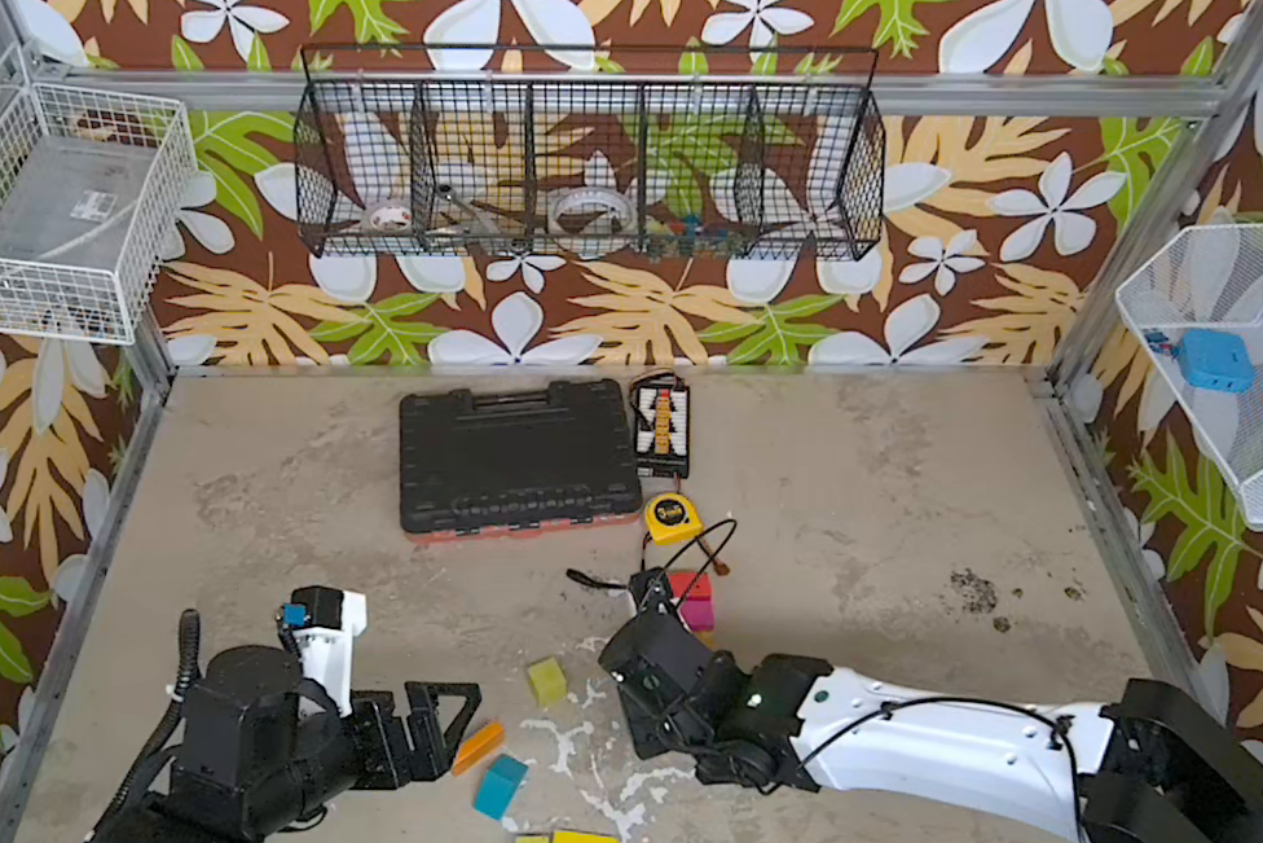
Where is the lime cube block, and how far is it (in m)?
(548, 679), 0.936 m
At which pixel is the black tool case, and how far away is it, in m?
(558, 460), 1.092 m
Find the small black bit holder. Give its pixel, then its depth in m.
(660, 403), 1.168 m
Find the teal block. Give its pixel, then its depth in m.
(501, 781), 0.871 m
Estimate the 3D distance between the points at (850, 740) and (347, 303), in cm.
85.0
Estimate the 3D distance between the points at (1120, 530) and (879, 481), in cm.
29.5
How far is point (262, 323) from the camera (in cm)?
121.6
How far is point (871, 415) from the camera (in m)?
1.190
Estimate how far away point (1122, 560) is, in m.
1.088
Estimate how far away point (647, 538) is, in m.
1.049
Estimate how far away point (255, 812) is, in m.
0.585
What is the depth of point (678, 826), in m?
0.870
